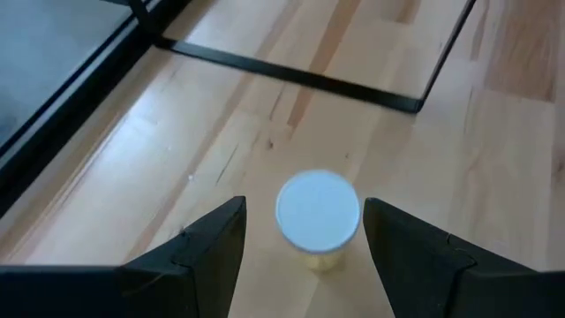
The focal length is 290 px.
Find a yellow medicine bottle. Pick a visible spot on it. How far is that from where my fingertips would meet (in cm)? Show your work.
Where the fingertips would meet: pixel (311, 211), depth ≈ 11.0 cm
Yellow medicine bottle: pixel (318, 216), depth ≈ 8.7 cm
Forward = object depth - fingertip depth = 8.7 - 11.0 = -2.3 cm
Right of the fingertips ≈ 0.0 cm
Down from the fingertips ≈ -0.2 cm
Distance = √(forward² + right² + down²) = √((-2.3)² + 0.0² + (-0.2)²) = 2.3 cm
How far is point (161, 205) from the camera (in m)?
0.161
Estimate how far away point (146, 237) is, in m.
0.153
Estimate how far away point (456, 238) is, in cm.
7.3
